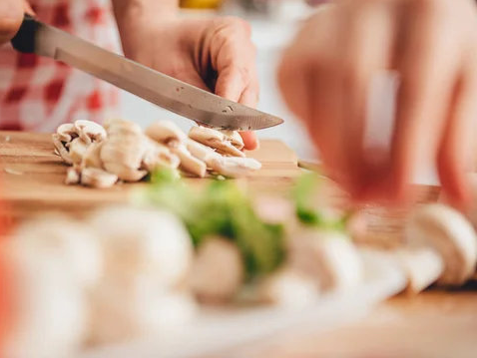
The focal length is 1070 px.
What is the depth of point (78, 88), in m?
1.01
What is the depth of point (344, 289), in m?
0.48
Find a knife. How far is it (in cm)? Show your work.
Position in the image: (139, 79)
Edge pixels: (19, 31), (276, 125)
Size in the image = √((276 − 19)² + (125 − 31)²) = 274 px
Actual size ≈ 19.6 cm
Depth = focal length × actual size / size in the image = 1070 × 19.6 / 274 = 76.5 cm
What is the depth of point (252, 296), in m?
0.47
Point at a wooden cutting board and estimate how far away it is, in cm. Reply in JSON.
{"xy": [46, 174], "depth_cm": 72.3}
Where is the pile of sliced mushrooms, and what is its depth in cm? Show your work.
Position in the image: (146, 152)
Edge pixels: (56, 150), (259, 164)
Size in the image = √((259 − 56)² + (164 − 150)²) = 203 px
Actual size ≈ 13.7 cm
Depth = focal length × actual size / size in the image = 1070 × 13.7 / 203 = 72.2 cm
